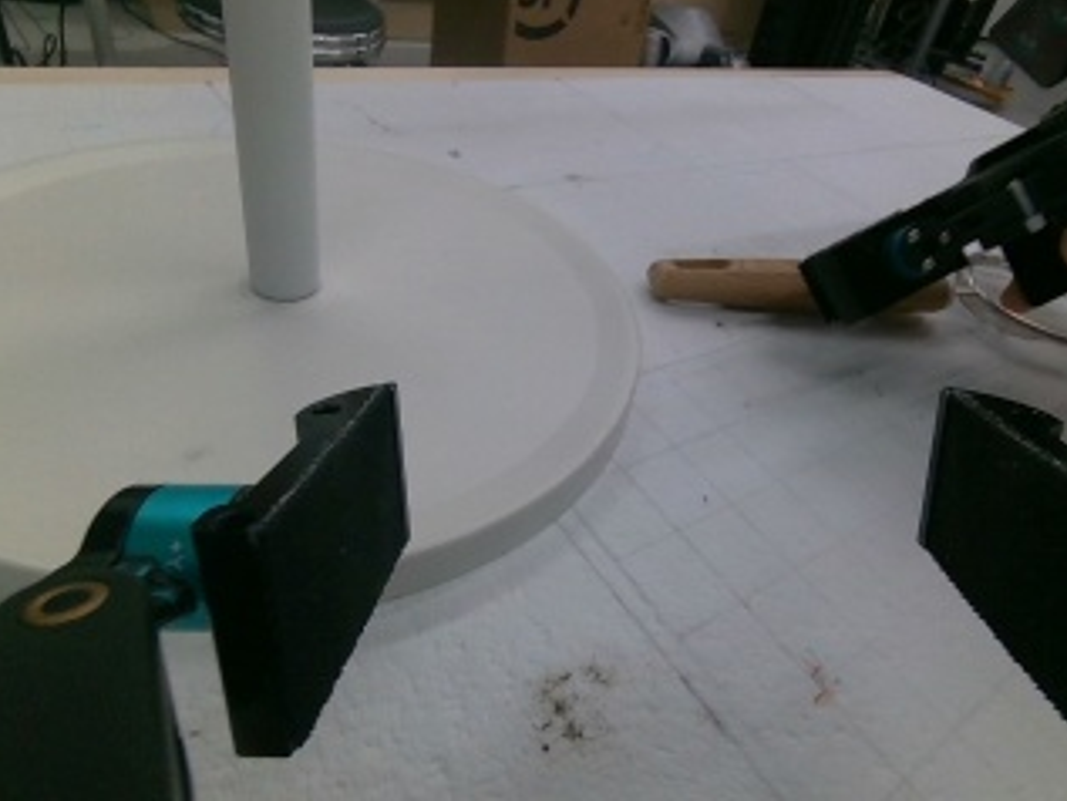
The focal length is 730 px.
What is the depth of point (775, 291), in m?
0.269
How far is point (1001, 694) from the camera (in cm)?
16.6
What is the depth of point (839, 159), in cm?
44.4
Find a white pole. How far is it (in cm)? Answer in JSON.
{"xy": [291, 186], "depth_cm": 18.9}
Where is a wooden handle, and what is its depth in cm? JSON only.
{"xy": [732, 284], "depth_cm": 26.7}
